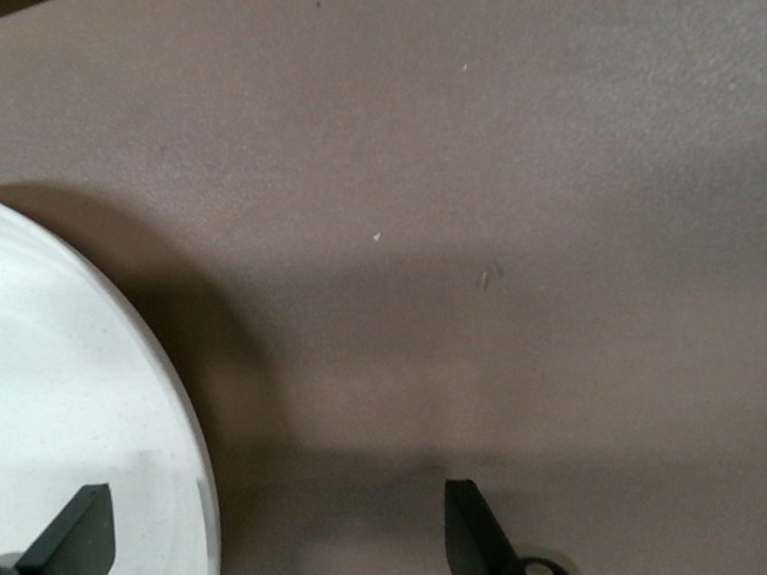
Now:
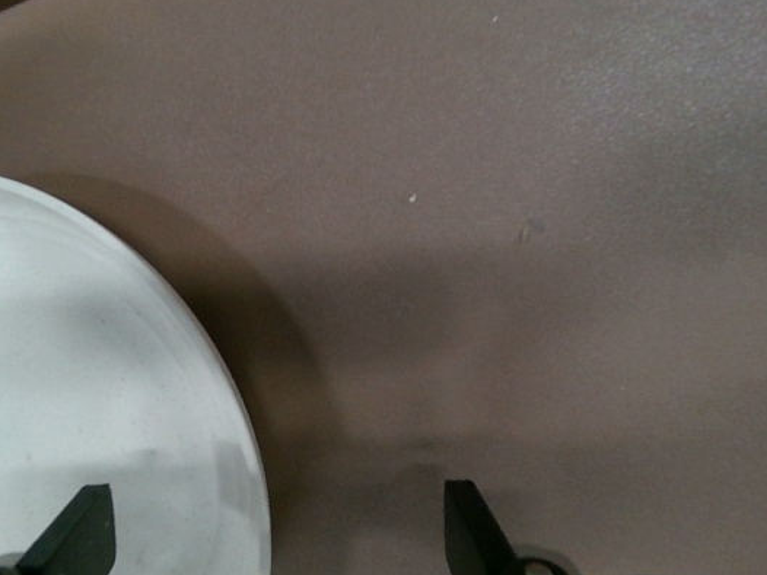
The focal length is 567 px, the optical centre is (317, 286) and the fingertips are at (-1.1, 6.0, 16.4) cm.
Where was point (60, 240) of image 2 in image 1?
[30, 253]
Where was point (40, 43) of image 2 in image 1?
[20, 57]
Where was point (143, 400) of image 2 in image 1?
[106, 415]
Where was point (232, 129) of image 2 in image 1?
[205, 156]
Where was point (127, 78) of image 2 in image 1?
[105, 98]
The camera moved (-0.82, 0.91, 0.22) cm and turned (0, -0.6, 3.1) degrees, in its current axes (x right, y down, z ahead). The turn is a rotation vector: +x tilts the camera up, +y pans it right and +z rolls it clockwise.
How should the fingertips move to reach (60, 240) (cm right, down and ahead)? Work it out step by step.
Match in image 1: (30, 253)
Lens distortion: small
Without the rotation = (30, 253) rotated by (0, 0.6, -3.1) degrees = (36, 269)
Shift in y = 269 − 240 = 29 px
Pixels from centre = 269 − 286 = -17 px
Depth = (focal length × move down − pixels from centre × move ahead) ÷ shift = (567 × 0.91 − (-17) × 0.22) ÷ 29 = (515.97 − (-3.74)) ÷ 29 = 519.71 ÷ 29 = 17.9 cm
Right of the camera = (x − centre x) × depth ÷ focal length = (60 − 317) × 17.9 ÷ 567 = -8.1 cm
Down from the camera = (y − centre y) × depth ÷ focal length = (240 − 286) × 17.9 ÷ 567 = -1.5 cm
Offset = (right, down, depth) − fingertips = (-8.1, -1.5, 17.9) − (-1.1, 6.0, 16.4) = (-7.0, -7.5, 1.5) cm
If I closed now, would that point be between the fingertips? no
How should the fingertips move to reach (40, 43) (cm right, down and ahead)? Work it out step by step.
Match in image 1: (20, 57)
Lens distortion: small
Without the rotation = (20, 57) rotated by (0, 0.6, -3.1) degrees = (16, 74)
Shift in y = 74 − 43 = 31 px
Pixels from centre = 74 − 286 = -212 px
Depth = (focal length × move down − pixels from centre × move ahead) ÷ shift = (567 × 0.91 − (-212) × 0.22) ÷ 31 = (515.97 − (-46.64)) ÷ 31 = 562.61 ÷ 31 = 18.1 cm
Right of the camera = (x − centre x) × depth ÷ focal length = (40 − 317) × 18.1 ÷ 567 = -8.8 cm
Down from the camera = (y − centre y) × depth ÷ focal length = (43 − 286) × 18.1 ÷ 567 = -7.8 cm
Offset = (right, down, depth) − fingertips = (-8.8, -7.8, 18.1) − (-1.1, 6.0, 16.4) = (-7.7, -13.8, 1.7) cm
If I closed now, would that point be between the fingertips? no
